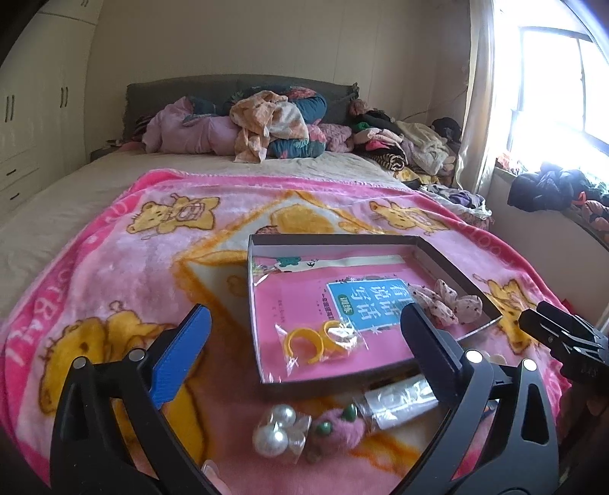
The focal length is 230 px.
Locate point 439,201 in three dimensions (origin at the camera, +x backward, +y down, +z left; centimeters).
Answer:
(-130.9, -26.5, -86.3)

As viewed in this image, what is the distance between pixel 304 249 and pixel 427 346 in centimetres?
28.7

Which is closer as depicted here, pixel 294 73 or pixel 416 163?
pixel 416 163

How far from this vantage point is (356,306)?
0.27m

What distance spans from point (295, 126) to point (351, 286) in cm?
103.5

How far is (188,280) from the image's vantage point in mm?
277

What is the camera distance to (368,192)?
74.4cm

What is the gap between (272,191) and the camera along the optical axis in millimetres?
588

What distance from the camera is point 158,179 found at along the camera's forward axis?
23.31 inches

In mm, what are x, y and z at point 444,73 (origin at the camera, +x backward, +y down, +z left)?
(-1620, -1755, -1448)

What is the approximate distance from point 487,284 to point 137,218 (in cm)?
72.3

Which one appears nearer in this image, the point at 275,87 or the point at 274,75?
the point at 275,87

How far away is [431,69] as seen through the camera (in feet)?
5.95

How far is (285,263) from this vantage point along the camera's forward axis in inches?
13.37

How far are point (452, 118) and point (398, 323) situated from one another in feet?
7.50

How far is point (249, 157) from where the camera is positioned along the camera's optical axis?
3.348 feet

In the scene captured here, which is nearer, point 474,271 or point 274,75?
point 474,271

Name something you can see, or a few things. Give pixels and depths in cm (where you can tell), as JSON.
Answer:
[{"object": "speckled fabric bow", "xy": [445, 301], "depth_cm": 26.1}, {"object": "pink cartoon blanket", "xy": [114, 274], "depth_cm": 25.4}, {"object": "clear packet", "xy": [399, 400]}, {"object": "bright window", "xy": [551, 84]}, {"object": "shallow dark box", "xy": [267, 388], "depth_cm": 14.4}]
